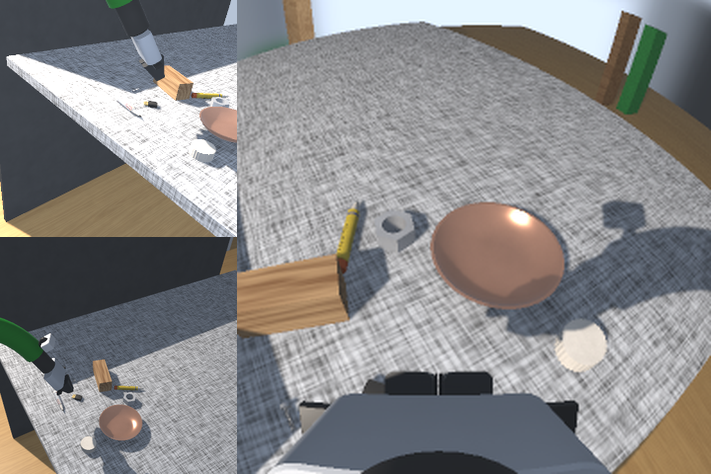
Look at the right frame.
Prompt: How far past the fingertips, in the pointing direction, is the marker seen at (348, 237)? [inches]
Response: 6.2 in.

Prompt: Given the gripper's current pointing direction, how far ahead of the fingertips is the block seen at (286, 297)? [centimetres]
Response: 7.8 cm.

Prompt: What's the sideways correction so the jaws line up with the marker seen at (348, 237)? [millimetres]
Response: Left 92 mm.

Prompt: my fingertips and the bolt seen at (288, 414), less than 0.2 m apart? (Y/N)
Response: Y.

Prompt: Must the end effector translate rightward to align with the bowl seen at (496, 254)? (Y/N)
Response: Y.

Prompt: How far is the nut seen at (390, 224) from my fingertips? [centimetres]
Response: 21.8 cm.

